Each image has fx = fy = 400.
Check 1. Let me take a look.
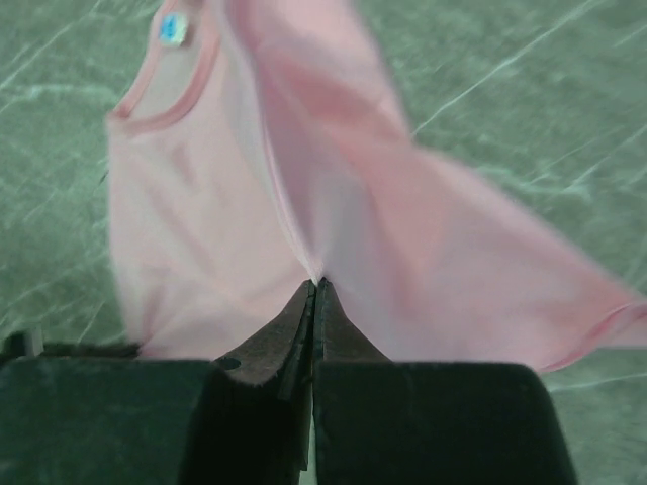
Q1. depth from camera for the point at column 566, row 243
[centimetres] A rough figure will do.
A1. 34

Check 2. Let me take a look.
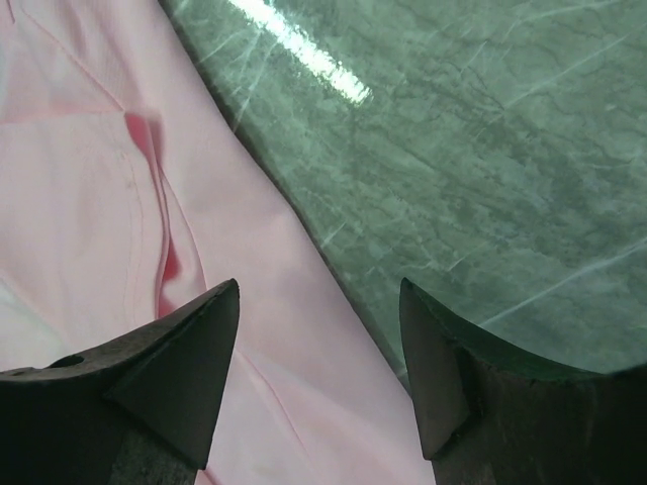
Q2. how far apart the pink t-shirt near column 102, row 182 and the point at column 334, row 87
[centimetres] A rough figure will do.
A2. 13

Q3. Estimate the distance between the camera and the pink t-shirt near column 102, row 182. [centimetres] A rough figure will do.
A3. 21

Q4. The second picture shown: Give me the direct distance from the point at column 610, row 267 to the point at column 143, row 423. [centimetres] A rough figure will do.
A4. 18

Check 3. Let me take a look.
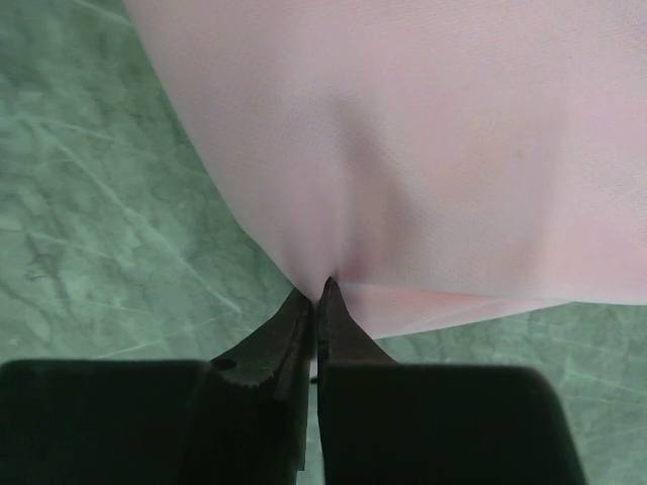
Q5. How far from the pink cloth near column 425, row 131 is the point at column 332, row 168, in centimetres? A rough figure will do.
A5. 3

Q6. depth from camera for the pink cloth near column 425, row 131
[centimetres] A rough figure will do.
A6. 13

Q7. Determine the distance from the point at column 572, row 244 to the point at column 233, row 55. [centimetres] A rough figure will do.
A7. 14

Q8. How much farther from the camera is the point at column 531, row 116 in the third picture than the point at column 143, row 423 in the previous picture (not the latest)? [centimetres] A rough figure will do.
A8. 5

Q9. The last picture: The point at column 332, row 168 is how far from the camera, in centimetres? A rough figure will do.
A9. 13

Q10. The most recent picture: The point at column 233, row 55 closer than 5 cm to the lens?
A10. nope

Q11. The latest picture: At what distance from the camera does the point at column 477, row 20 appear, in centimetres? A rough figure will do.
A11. 11

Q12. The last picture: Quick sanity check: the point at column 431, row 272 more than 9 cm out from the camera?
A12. yep

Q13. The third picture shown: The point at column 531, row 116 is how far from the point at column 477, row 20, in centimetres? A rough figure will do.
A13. 4

